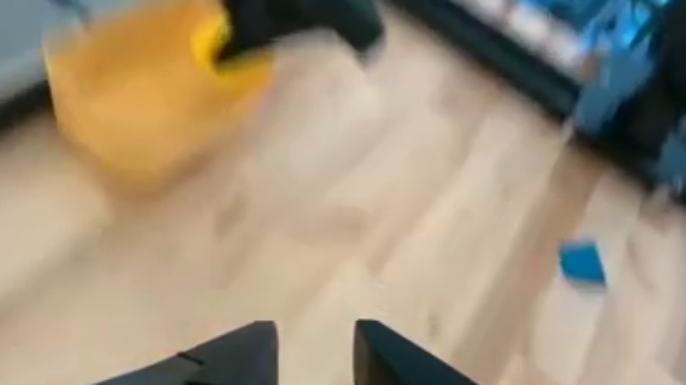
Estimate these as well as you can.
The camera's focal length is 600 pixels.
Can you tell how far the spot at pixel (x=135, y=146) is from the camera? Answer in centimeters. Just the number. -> 35.9
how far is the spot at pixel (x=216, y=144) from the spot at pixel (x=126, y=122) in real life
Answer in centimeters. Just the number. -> 6.8
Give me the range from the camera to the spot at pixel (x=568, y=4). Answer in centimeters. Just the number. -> 271.9
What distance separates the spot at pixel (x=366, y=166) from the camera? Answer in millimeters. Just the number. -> 496
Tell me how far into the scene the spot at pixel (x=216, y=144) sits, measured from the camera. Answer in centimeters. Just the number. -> 44.7
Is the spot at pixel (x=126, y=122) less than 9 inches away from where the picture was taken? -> No
